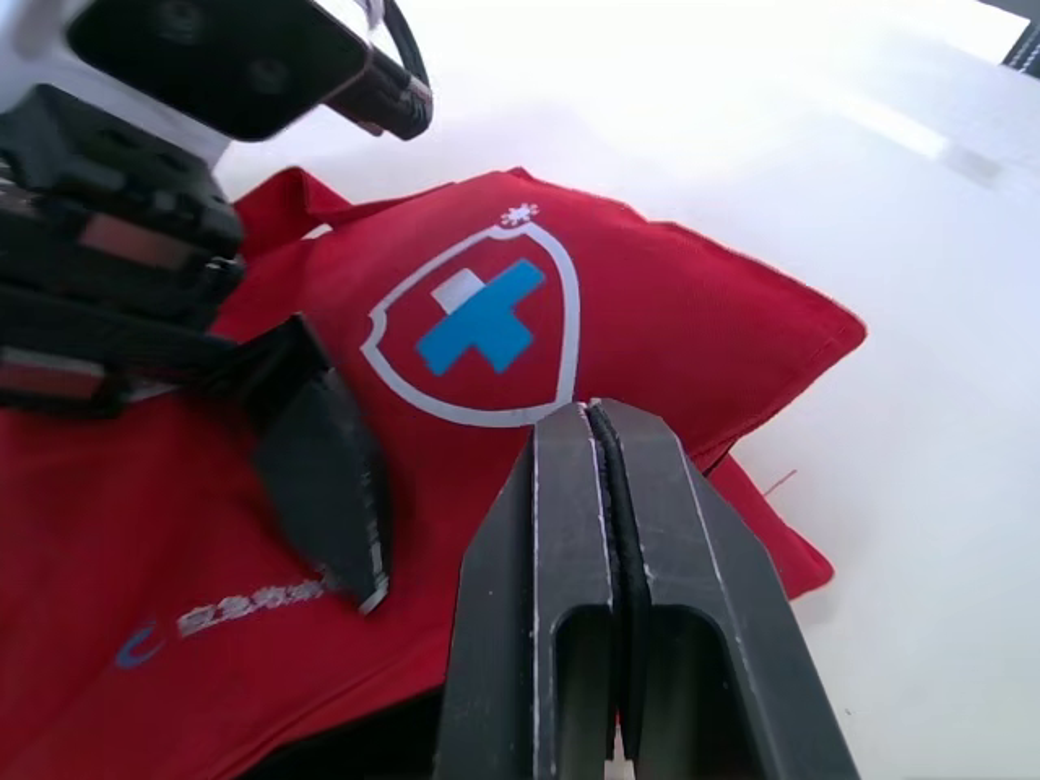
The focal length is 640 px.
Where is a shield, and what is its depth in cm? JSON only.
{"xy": [511, 397], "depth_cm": 13.2}
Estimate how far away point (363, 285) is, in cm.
17.0
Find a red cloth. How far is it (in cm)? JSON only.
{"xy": [171, 645], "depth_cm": 13.1}
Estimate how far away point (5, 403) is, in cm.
14.1
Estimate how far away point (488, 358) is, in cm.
14.0
